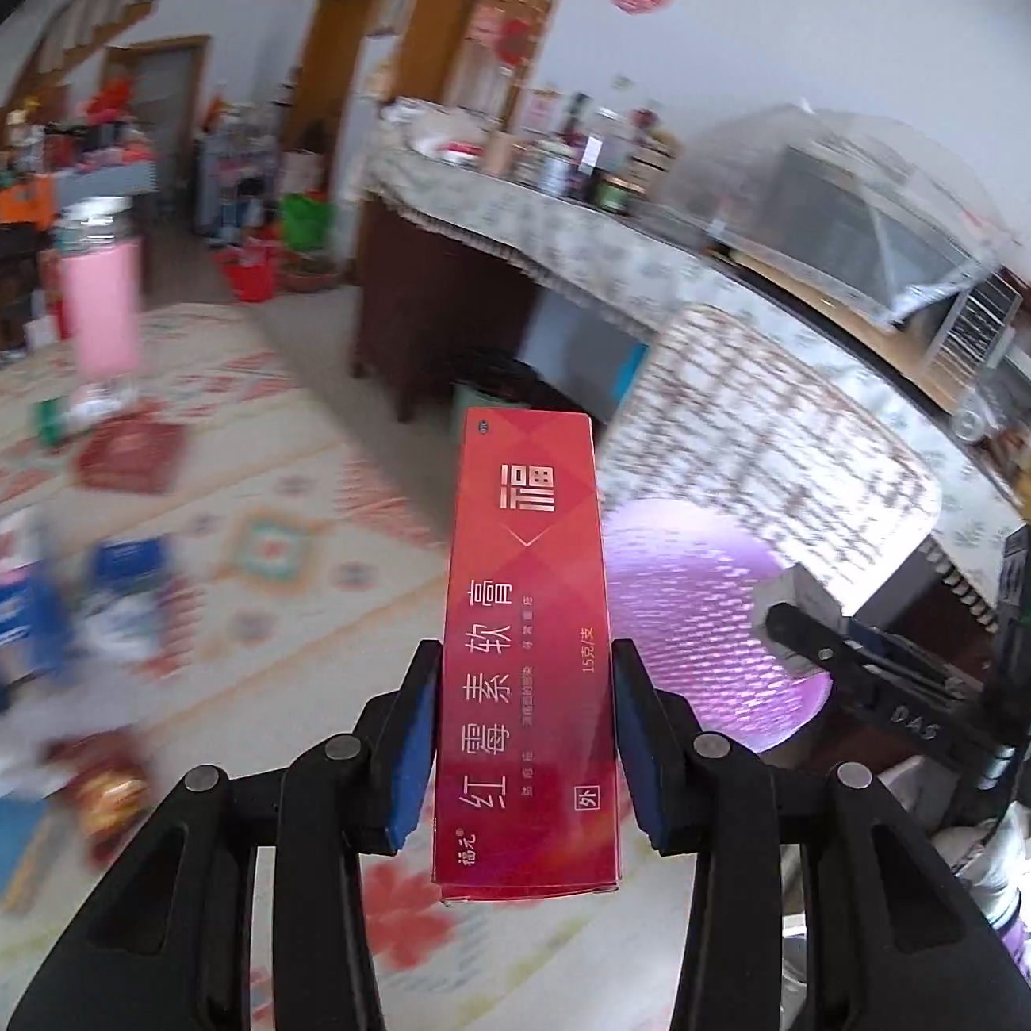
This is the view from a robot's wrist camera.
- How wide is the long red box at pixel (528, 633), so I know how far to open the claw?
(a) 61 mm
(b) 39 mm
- b
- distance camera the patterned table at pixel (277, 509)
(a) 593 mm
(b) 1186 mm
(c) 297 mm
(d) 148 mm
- c
